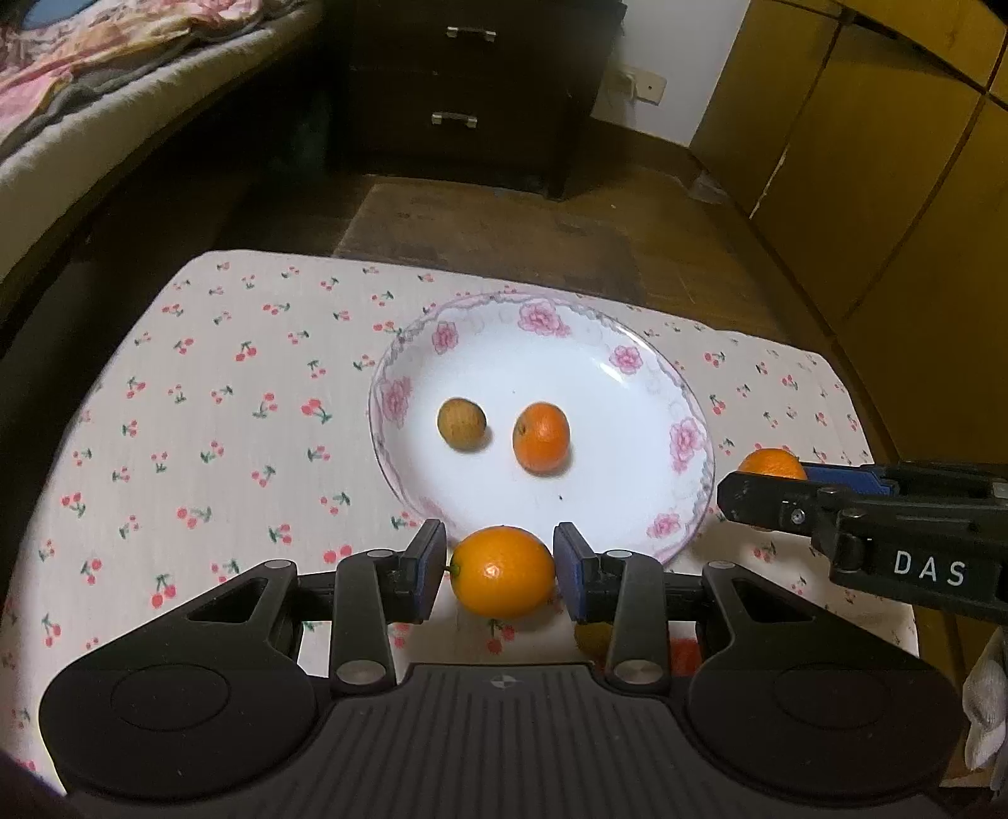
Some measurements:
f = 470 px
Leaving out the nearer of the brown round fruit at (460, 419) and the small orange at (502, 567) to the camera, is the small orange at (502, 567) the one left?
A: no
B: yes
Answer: A
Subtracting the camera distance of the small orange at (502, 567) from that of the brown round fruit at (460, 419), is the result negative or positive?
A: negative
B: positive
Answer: B
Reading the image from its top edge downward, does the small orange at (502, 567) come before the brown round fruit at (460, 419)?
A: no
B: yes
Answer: A
